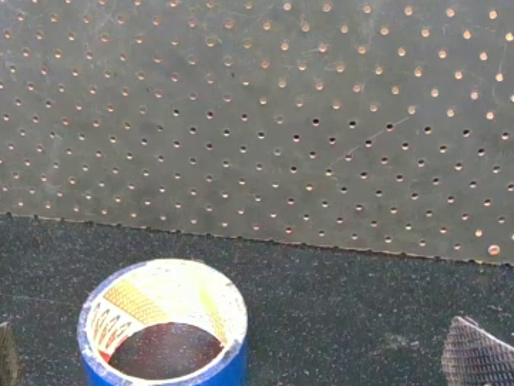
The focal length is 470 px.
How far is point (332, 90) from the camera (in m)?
0.319
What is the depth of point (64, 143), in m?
0.375
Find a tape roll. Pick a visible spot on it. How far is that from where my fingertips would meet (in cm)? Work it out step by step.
Where the fingertips would meet: at (232, 327), depth ≈ 9.9 cm
Tape roll: at (163, 319), depth ≈ 28.9 cm
Ahead = object depth − fingertip depth = 28.9 − 9.9 = 19.0 cm
Right of the fingertips ≈ -4.3 cm
Down from the fingertips ≈ 5.4 cm
Straight-line distance = √(ahead² + right² + down²) = √(19.0² + (-4.3)² + 5.4²) = 20.2 cm
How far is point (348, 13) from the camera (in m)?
0.298
